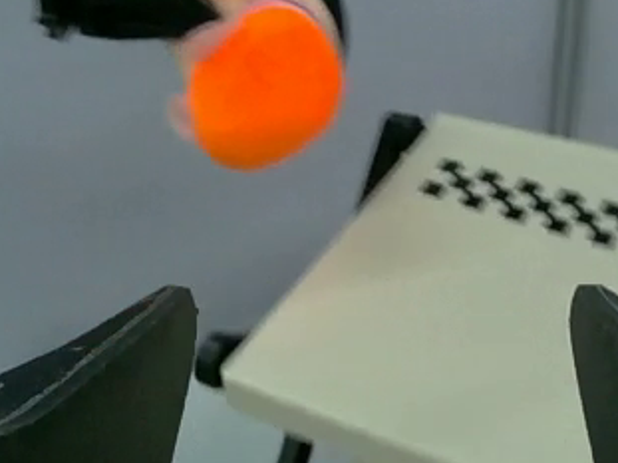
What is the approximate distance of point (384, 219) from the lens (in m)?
0.42

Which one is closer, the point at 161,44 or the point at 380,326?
the point at 380,326

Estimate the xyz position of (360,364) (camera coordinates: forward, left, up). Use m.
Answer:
(0.339, -0.023, -0.057)

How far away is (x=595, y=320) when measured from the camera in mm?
131

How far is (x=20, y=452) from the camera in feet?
0.28

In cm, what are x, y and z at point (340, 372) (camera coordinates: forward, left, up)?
(33.7, -1.4, -6.0)

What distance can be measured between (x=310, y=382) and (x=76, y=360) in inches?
9.23

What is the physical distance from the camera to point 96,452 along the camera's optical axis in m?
0.10

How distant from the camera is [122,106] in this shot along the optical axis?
0.84m

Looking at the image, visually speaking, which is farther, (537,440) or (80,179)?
(80,179)

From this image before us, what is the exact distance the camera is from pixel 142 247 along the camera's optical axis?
3.110ft

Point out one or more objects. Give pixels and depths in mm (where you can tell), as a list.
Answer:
- top board (559, 289)
- held doll (253, 70): 409 mm

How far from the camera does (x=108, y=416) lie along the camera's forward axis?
0.11m

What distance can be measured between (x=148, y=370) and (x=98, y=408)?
0.02 metres

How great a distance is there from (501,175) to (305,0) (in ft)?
0.48

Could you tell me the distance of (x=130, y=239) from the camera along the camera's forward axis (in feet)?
3.07

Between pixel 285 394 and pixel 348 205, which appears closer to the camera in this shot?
pixel 285 394

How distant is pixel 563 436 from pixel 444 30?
0.71m
